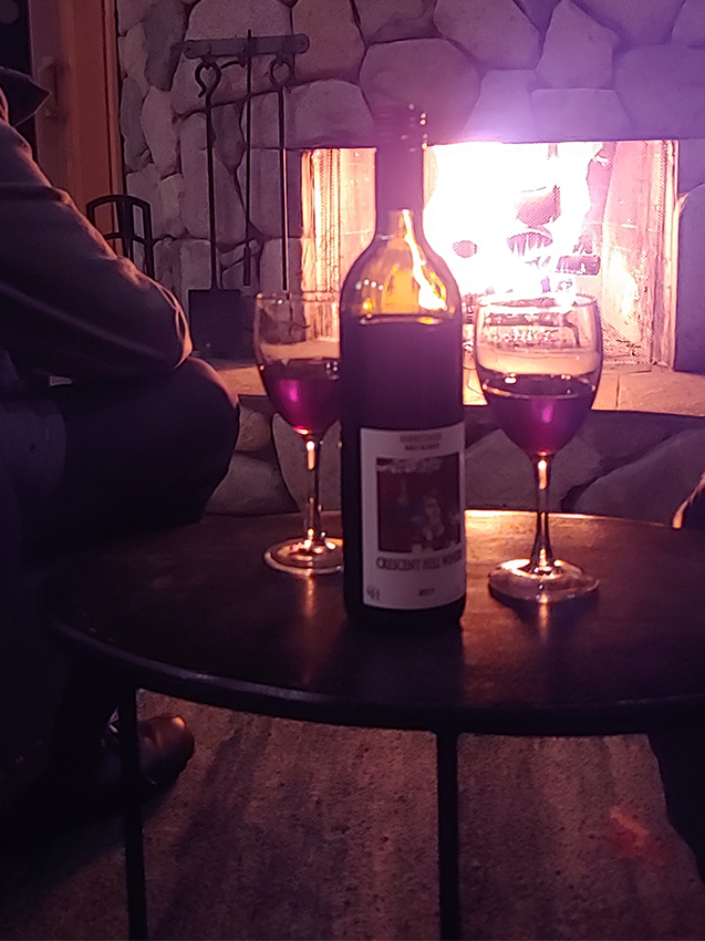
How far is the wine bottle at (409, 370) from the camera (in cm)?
73.0
